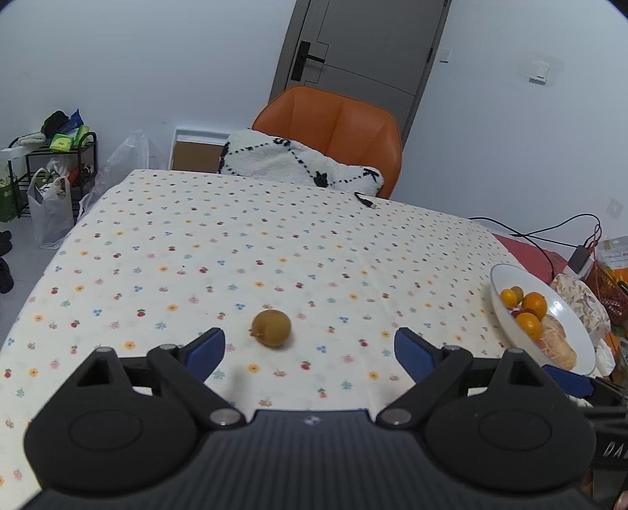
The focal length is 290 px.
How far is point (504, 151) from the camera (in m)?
0.967
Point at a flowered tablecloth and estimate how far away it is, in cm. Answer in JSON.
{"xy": [236, 243], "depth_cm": 29.5}
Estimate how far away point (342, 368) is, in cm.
20.3
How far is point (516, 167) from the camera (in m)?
0.911
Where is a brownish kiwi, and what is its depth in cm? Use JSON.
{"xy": [272, 328], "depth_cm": 19.3}
